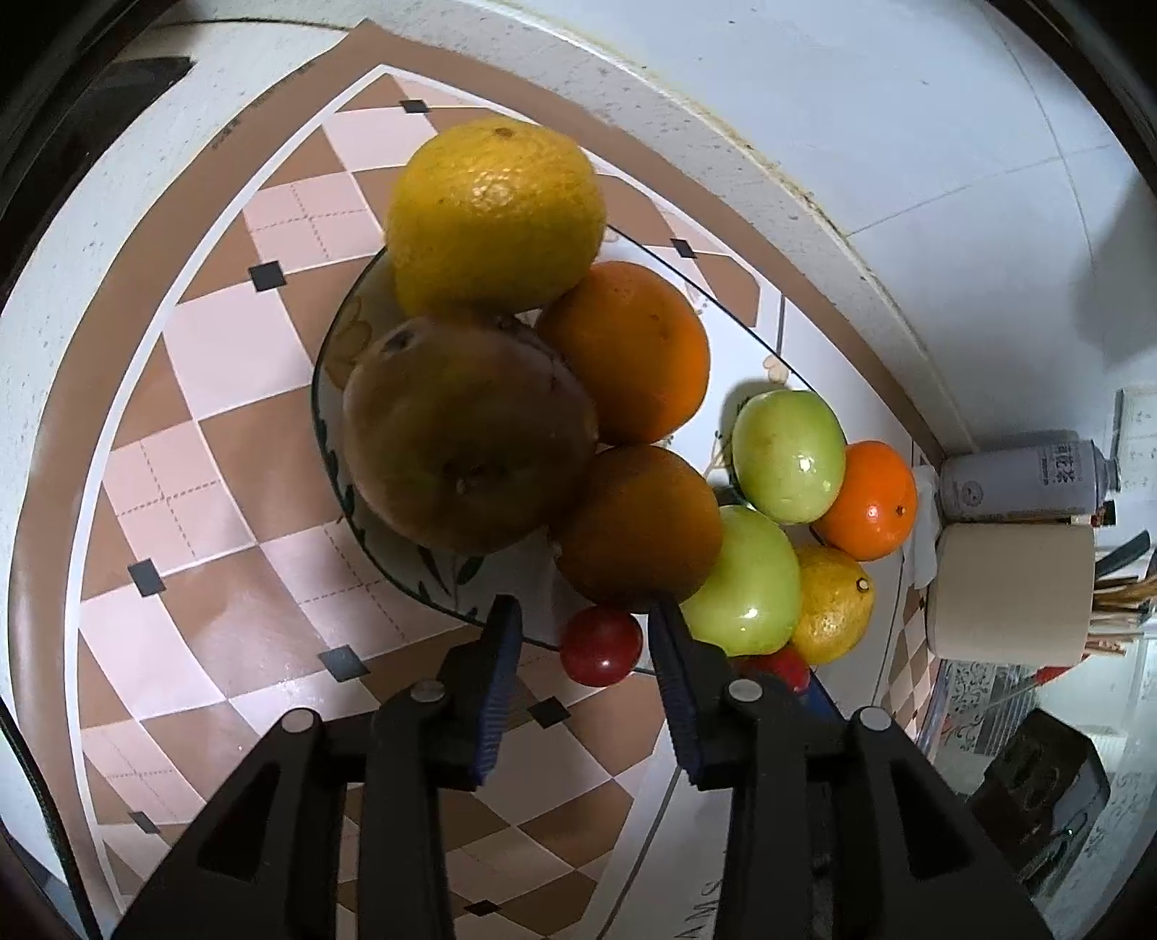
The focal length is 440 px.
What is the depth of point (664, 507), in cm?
12.3
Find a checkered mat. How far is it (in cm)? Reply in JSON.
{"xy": [239, 449], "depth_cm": 11.8}
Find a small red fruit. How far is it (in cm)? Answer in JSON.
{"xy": [601, 646], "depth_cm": 12.1}
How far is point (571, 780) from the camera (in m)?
0.166
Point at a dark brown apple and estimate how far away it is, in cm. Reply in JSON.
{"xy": [467, 434], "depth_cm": 8.7}
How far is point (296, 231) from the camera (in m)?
0.126
